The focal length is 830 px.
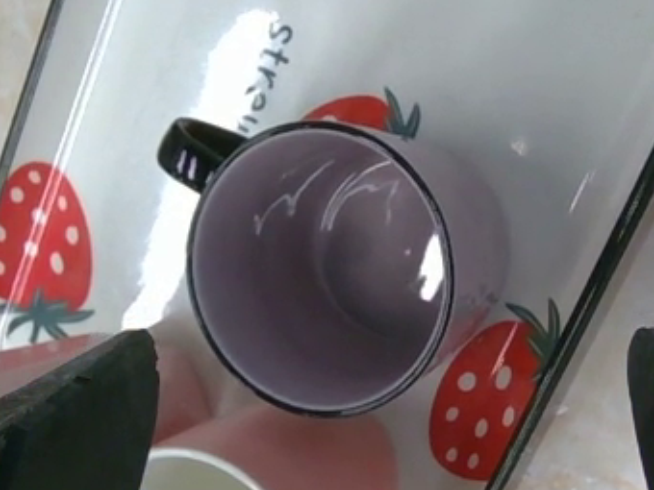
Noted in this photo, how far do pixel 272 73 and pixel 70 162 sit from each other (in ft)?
0.366

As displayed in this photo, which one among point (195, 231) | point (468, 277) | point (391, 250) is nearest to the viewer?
point (468, 277)

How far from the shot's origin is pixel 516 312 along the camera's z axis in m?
0.311

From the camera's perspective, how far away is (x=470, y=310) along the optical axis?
0.804 feet

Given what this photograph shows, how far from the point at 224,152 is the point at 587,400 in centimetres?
16.2

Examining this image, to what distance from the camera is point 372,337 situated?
0.322m

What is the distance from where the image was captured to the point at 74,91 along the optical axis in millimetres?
390

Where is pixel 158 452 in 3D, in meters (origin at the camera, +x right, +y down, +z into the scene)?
(-0.050, 0.063, 0.258)

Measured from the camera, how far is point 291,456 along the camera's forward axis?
272 mm

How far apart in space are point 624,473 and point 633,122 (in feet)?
0.430

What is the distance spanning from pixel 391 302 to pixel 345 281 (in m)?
0.020

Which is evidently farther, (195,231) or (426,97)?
(426,97)

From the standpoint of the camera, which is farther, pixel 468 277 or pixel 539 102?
pixel 539 102

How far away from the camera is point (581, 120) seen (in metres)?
0.295

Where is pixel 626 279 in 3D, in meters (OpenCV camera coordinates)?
(0.110, 0.013, 0.297)

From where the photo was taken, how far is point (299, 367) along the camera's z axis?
27.6 centimetres

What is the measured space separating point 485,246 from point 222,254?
8.6cm

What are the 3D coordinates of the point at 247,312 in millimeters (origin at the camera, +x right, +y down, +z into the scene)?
(-26, 22, 282)

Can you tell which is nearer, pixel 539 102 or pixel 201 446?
pixel 201 446

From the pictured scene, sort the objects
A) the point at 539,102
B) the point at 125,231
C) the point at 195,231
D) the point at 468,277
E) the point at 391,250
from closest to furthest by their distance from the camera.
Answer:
the point at 468,277, the point at 195,231, the point at 539,102, the point at 391,250, the point at 125,231

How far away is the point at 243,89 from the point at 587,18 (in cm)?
14.5

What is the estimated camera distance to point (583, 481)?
310 mm

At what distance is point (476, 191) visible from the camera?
28.4 centimetres
